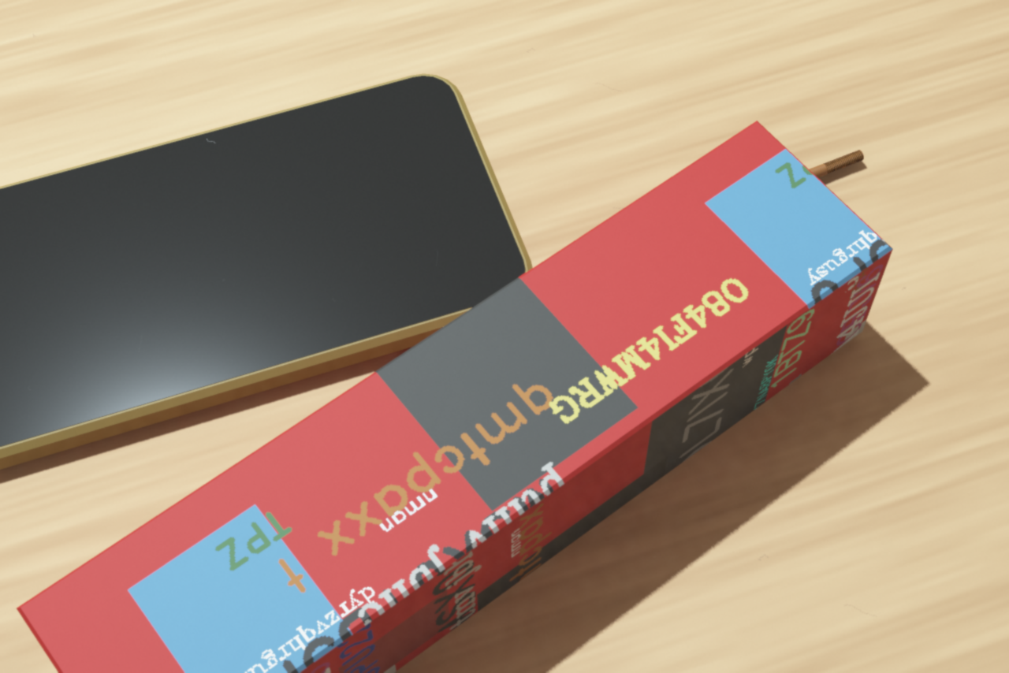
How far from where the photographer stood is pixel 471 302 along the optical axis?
39.0 cm

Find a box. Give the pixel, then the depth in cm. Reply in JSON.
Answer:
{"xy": [487, 437], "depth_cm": 33.8}

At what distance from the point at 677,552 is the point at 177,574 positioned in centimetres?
11.2

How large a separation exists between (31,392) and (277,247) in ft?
0.221

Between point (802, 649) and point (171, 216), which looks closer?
point (802, 649)

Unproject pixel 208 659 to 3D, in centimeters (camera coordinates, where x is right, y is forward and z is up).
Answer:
(-5.7, 31.5, -6.2)

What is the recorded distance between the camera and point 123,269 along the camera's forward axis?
1.295ft

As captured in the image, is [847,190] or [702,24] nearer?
[847,190]

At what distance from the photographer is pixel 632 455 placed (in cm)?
34.9

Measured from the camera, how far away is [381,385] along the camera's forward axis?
0.345 m

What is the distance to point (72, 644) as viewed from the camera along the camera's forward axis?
1.039ft

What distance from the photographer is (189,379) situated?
1.246 feet

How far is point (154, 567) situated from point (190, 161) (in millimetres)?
125

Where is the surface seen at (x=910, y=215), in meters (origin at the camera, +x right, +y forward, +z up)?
(0.102, 0.412, 0.030)

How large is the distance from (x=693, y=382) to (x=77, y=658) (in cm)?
13.6

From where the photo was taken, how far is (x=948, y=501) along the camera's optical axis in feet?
1.222

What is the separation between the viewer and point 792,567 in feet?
1.196

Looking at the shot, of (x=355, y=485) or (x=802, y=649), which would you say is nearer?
(x=355, y=485)
